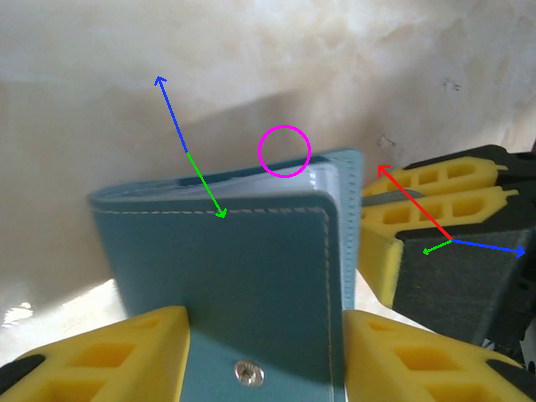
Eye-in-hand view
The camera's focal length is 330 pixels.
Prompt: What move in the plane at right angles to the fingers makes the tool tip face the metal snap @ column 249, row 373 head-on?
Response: left: 0.004 meters / down: 0.011 meters

